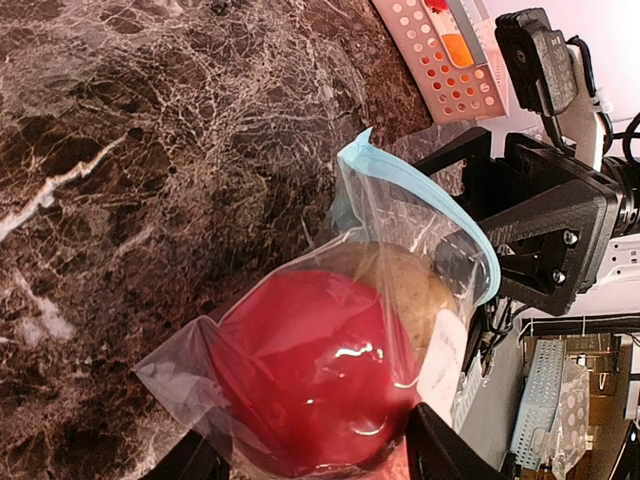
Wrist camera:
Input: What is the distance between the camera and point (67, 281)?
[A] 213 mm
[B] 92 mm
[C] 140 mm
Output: B
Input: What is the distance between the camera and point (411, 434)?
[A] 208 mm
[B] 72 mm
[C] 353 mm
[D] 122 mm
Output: B
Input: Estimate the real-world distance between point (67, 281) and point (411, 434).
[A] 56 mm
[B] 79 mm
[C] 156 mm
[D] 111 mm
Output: D
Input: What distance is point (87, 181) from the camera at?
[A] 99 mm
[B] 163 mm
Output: A
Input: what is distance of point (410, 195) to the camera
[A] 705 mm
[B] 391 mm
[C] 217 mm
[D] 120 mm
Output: D
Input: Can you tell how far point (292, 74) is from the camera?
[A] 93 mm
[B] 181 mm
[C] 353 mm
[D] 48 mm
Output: B
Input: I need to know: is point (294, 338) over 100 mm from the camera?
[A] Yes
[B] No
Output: B
